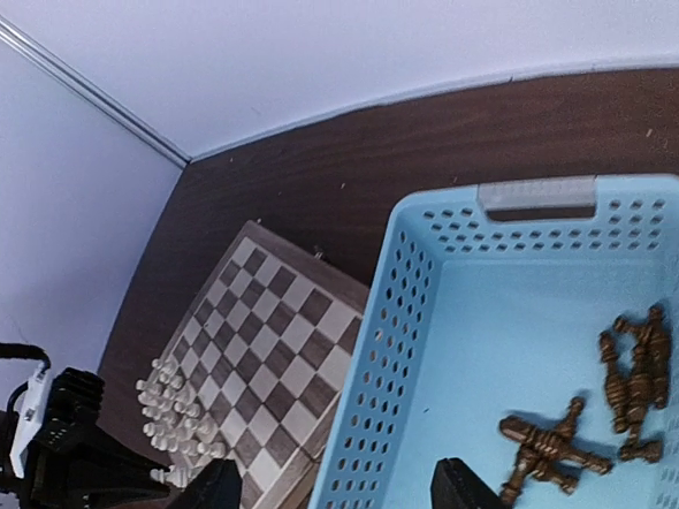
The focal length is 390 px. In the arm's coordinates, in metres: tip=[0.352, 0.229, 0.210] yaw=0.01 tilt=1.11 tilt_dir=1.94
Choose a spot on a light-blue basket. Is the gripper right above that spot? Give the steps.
Light-blue basket: pixel (488, 311)
Going straight down, the gripper lands at: (502, 480)
Gap right in the image ≈ 0.011 m (measured in the arm's xy plane; from this camera angle, the point appears left of the landing spot)
Gap up in the image ≈ 0.128 m
Image right, in the arm's axes = (cos(yaw), sin(yaw)) = (cos(0.01), sin(0.01)) = (1.000, 0.010)
Image up, in the arm's axes = (-sin(yaw), cos(yaw)) = (-0.010, 1.000)
Move = gap right × image right + gap up × image up = 0.011 × (1.000, 0.010) + 0.128 × (-0.010, 1.000) = (0.010, 0.128) m
Target = tip + move = (0.352, 0.229) + (0.010, 0.128) = (0.362, 0.357) m
Length of the move = √(0.010² + 0.128²) = 0.128 m
Lined up (within 0.02 m)? 0.128 ≥ 0.02, so no
